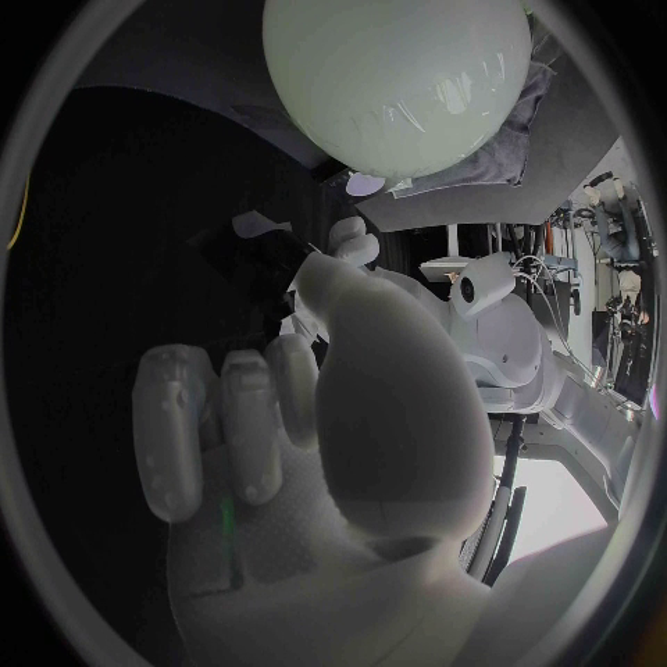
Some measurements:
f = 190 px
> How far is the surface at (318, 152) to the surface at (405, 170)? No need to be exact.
27 centimetres.
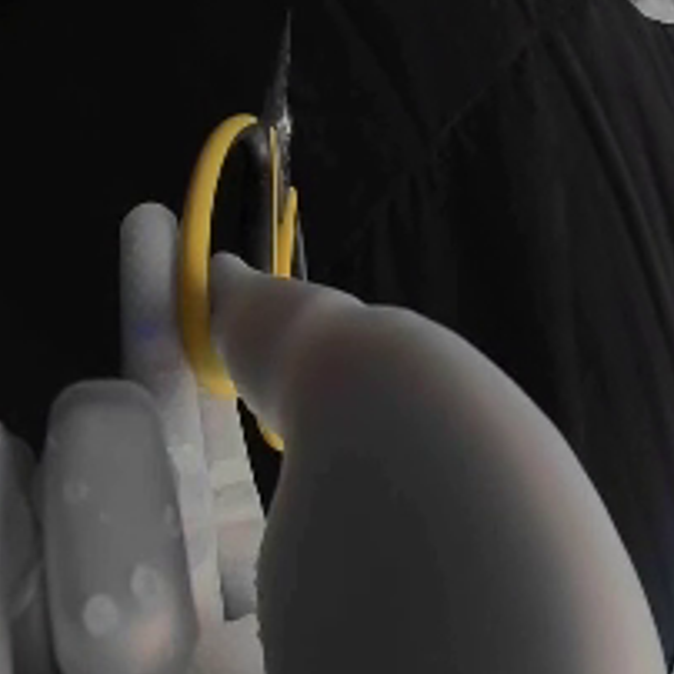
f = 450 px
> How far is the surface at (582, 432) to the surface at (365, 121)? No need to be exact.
65 centimetres.
